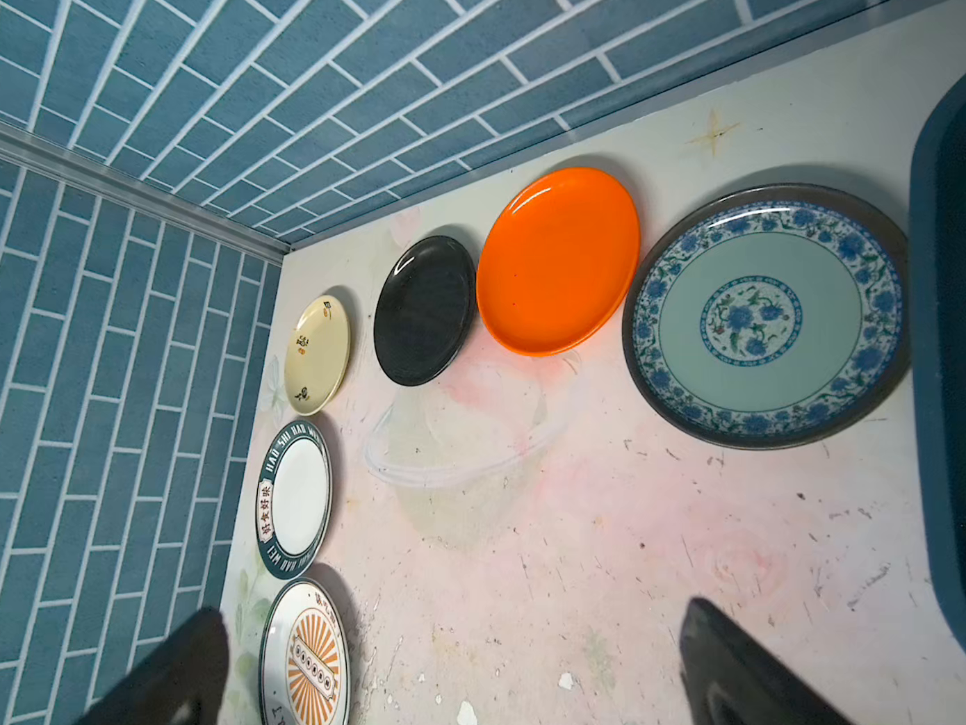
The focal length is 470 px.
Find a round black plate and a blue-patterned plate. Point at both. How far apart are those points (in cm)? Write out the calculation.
Round black plate: at (427, 297), depth ≈ 49.5 cm
Blue-patterned plate: at (765, 308), depth ≈ 28.7 cm
Gap in the image plane ≈ 21.5 cm
Depth gap = 49.5 - 28.7 = 20.8 cm
Straight-line distance = √(gap in the image plane² + depth gap²) = √(21.5² + 20.8²) = 29.9 cm
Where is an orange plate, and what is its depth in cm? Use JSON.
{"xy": [561, 245], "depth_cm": 39.6}
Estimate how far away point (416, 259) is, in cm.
50.8
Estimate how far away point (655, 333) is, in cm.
32.7
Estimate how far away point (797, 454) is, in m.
0.265
